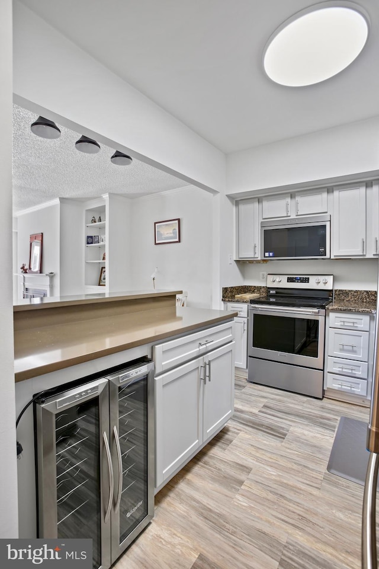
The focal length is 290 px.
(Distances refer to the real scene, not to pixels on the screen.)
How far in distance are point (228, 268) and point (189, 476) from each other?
7.61ft

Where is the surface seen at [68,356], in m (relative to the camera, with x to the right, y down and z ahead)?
(-0.46, 0.27, 1.12)

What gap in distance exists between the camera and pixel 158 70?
2.05 metres

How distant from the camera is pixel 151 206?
194 inches

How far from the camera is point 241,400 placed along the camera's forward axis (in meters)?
2.84

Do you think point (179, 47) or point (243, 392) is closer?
point (179, 47)

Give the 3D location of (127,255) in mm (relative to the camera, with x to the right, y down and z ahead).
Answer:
(-1101, -522, 5234)

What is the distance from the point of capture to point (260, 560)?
130cm

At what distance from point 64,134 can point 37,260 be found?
3.51 m

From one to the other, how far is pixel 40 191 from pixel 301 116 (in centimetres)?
399

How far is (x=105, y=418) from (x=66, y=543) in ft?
1.41

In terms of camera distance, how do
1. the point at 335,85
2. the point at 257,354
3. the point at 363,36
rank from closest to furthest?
the point at 363,36
the point at 335,85
the point at 257,354

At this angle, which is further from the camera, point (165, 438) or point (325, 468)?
point (325, 468)

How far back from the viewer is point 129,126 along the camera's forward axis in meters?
2.17

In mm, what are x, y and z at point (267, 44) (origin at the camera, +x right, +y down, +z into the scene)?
(478, -1462, 1791)

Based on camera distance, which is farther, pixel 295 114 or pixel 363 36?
pixel 295 114

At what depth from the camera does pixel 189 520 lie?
4.91 ft

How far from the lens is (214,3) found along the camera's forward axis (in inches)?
61.0

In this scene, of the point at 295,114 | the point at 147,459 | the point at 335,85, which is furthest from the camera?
the point at 295,114

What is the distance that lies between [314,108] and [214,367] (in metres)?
2.30

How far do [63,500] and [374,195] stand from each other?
3.23 meters

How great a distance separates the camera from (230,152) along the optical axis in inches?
136

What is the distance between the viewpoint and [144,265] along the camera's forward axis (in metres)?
5.06
